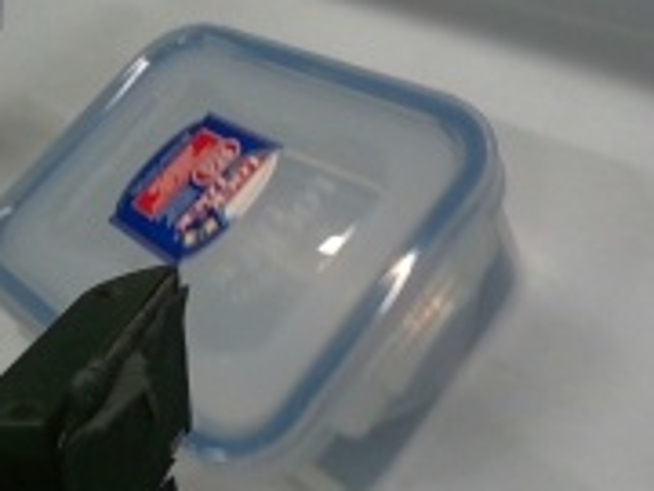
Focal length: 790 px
Measured in 3D, the distance from point (154, 81) to the container @ (256, 249) is 8 cm.
The distance from the camera to the container @ (256, 249) is 17 cm.
Point (154, 81) sits 22 cm from the camera.
The depth of point (575, 409) is 17 cm.
Relative to the camera, point (652, 278) sits at a depth of 18 cm.
The actual distance between point (1, 52) and point (416, 405) is close to 28 cm.
